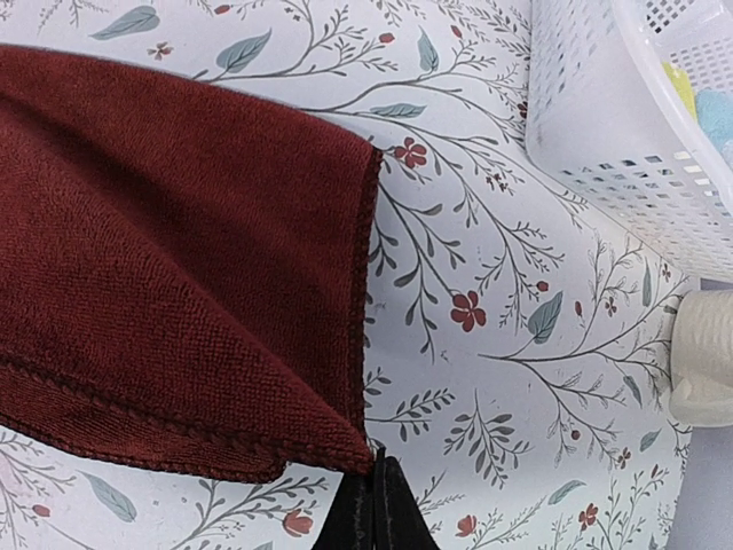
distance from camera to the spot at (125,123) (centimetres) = 12
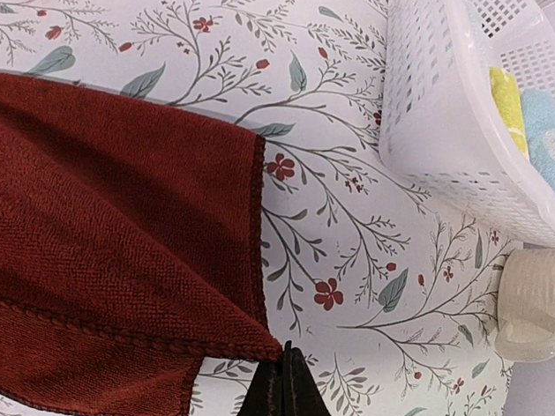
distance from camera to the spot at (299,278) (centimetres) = 16
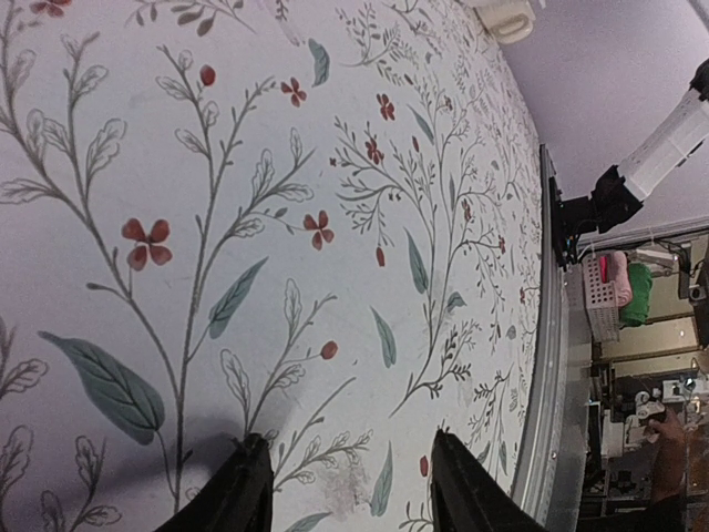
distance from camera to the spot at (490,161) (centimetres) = 32
